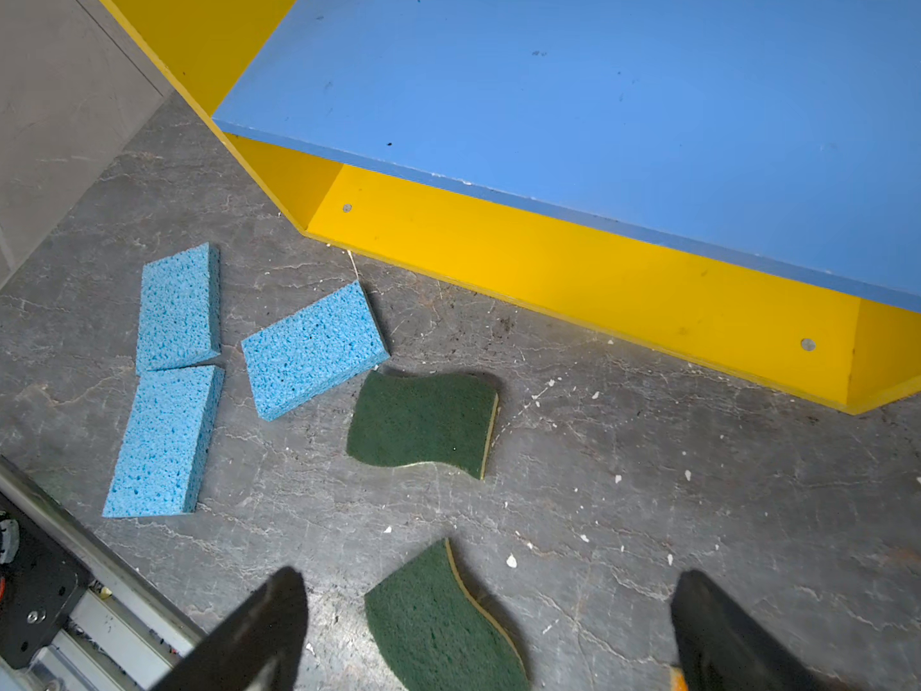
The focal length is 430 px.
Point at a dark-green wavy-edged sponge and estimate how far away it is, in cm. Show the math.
Location: (447, 650)
Edges: (399, 679), (494, 619)
Size in the image = sqrt((494 - 399)^2 + (679 - 619)^2) = 112 px
True size ≈ 7.0 cm
Depth = focal length * true size / size in the image = 430 * 7.0 / 112 = 26.9 cm
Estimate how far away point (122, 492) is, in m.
0.36
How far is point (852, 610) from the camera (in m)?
0.28
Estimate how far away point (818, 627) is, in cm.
27.8
